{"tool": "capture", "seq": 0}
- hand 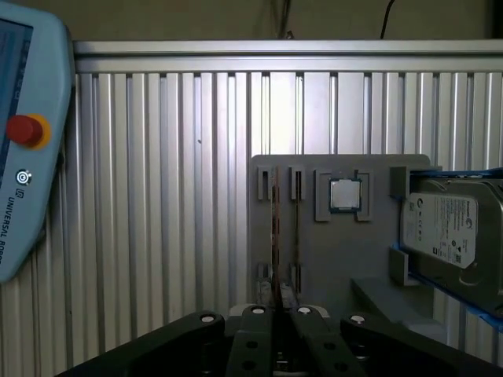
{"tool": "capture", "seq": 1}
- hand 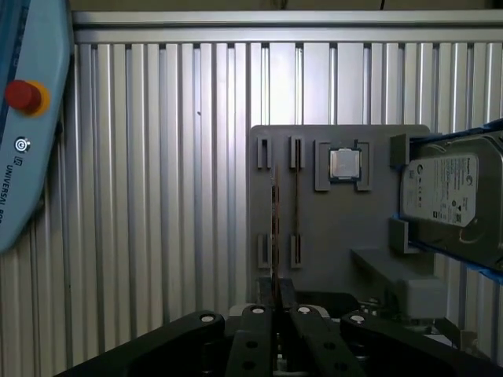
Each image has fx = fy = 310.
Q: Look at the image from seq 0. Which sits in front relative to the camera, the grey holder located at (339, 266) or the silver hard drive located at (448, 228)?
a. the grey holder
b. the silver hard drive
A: b. the silver hard drive
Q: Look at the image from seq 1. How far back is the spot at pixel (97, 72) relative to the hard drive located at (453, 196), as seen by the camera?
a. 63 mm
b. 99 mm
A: b. 99 mm
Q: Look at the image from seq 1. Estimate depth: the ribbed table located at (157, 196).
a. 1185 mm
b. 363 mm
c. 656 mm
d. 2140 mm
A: b. 363 mm
